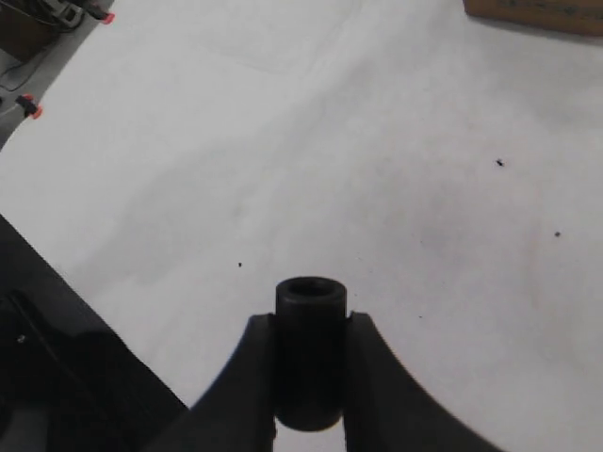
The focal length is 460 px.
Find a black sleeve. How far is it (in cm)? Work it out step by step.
Position in the image: (310, 358)
Edge pixels: (310, 277), (310, 430)
Size in pixels = 430 - 277 = 153 px
Real size ≈ 3.6 cm
Depth = focal length × real size / size in pixels = 460 × 3.6 / 153 = 10.8 cm
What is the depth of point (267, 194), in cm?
43.6
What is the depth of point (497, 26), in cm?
40.2
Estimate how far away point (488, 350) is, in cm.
30.8
